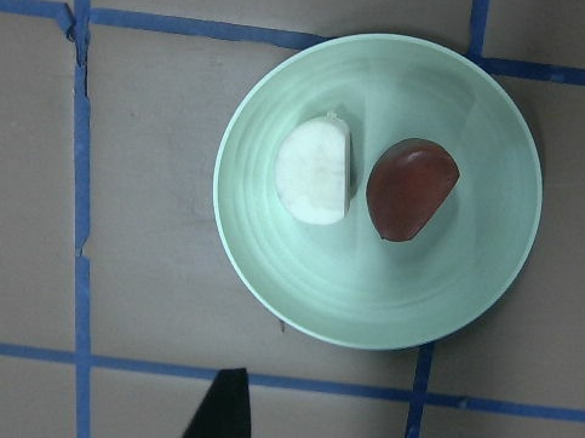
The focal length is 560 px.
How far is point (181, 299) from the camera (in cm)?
38.9
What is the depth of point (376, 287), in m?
0.380
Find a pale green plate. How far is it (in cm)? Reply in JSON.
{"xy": [360, 290], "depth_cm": 38.0}
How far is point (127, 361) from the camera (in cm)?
40.1
